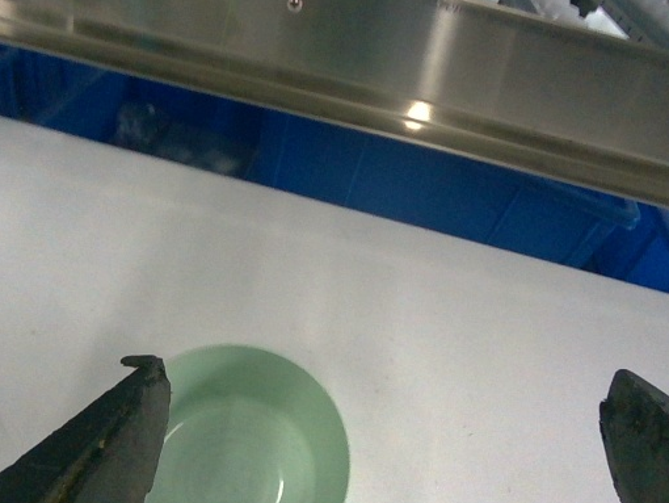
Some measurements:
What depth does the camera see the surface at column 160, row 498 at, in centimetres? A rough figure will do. about 27cm
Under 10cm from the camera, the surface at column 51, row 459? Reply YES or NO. YES
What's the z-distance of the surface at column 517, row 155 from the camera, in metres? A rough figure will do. about 0.37m
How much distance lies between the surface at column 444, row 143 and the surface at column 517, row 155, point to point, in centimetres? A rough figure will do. about 5cm
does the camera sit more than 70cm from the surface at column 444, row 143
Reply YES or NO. NO
